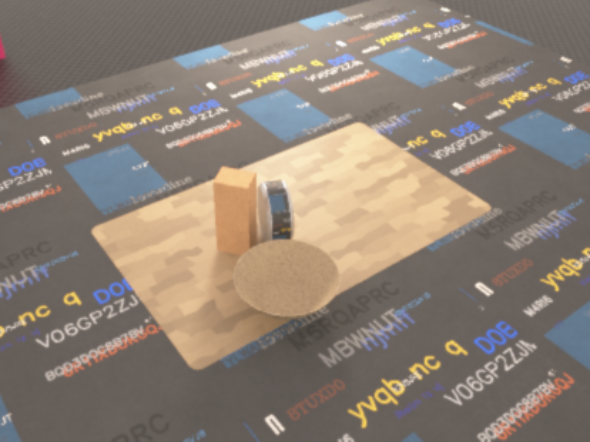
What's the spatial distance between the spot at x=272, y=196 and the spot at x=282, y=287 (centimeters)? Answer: 11.6
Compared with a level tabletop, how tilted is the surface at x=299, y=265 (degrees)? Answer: 51
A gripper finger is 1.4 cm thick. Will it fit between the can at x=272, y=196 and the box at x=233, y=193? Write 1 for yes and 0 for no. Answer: 0
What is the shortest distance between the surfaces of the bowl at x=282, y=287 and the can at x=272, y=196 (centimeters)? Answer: 1.5
